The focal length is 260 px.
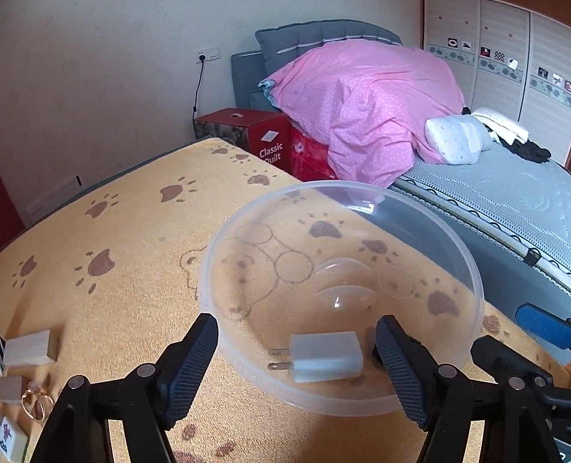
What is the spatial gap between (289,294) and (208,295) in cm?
6.8

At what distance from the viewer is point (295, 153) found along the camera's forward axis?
138.6cm

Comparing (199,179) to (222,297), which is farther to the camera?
(199,179)

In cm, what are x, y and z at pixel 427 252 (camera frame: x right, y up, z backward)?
(14.1, -1.9, -23.4)

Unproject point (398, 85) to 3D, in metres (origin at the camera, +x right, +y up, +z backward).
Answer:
(0.491, 0.658, -0.964)

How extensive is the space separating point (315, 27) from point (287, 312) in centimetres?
191.9

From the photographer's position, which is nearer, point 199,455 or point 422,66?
point 199,455

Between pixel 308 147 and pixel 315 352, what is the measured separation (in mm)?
1286

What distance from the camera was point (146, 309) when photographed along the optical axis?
0.656ft

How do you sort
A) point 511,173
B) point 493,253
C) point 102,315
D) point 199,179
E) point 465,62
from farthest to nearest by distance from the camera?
1. point 465,62
2. point 511,173
3. point 493,253
4. point 199,179
5. point 102,315

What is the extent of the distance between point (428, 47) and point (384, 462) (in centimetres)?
405.9

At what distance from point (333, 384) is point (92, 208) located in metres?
0.405

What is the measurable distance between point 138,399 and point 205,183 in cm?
32.7

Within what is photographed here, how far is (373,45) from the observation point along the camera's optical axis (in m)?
1.219

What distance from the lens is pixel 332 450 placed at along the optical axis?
11.6cm

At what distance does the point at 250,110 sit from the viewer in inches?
55.20

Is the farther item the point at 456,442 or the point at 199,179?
the point at 199,179

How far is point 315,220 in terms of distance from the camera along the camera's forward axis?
28.2 centimetres

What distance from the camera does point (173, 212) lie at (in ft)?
1.004

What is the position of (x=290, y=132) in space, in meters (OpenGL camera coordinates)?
(0.024, 0.535, -1.349)

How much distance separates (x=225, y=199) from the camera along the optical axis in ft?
1.053

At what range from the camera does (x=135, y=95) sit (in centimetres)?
114.5

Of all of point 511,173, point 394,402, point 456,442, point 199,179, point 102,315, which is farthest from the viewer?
point 511,173
